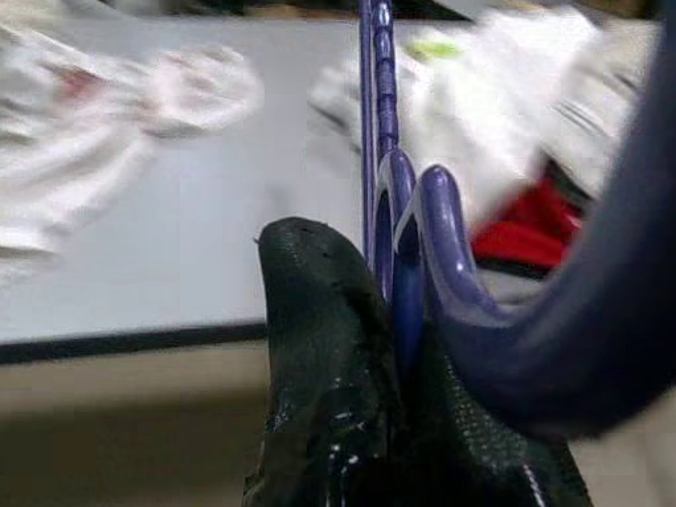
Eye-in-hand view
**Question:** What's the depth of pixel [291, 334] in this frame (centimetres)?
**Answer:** 7.1 cm

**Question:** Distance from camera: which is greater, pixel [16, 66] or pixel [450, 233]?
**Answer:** pixel [16, 66]

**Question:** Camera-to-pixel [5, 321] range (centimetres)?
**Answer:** 27.2 cm

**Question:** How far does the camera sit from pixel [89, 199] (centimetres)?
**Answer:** 36.5 cm

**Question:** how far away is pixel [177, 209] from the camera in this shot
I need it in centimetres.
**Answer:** 36.8 cm

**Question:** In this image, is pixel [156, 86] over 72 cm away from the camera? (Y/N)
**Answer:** N

